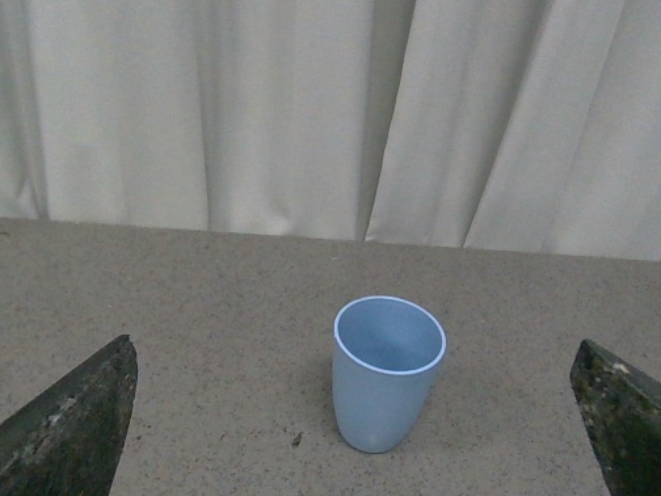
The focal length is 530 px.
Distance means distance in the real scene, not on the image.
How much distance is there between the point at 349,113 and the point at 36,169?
1.287ft

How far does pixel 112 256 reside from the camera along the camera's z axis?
596mm

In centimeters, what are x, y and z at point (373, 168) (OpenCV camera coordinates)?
(5.0, -9.5, 63.1)

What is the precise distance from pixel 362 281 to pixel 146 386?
0.264 metres

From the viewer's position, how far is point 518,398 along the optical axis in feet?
1.545

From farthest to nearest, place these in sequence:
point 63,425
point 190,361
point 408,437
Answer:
point 190,361 → point 408,437 → point 63,425

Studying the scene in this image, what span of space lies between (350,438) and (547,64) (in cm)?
41.6

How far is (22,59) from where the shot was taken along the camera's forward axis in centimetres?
54.9

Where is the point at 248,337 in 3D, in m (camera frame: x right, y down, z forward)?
(-0.079, 0.086, 0.499)

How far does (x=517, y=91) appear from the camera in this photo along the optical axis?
1.901 ft

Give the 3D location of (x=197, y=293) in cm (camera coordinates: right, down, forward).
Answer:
(-14.3, 4.8, 55.3)

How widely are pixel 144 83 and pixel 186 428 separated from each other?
364 mm

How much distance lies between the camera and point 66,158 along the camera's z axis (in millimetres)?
605

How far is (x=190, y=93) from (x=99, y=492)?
1.753ft

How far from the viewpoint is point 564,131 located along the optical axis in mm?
586

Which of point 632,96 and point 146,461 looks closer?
point 146,461

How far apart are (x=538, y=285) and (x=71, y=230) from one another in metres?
0.571

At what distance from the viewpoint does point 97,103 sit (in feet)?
1.862

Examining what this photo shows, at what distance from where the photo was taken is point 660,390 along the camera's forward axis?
0.085 metres

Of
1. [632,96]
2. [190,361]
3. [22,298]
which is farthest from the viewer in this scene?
[632,96]

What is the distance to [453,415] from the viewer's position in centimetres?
44.5

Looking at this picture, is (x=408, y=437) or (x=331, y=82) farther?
(x=331, y=82)
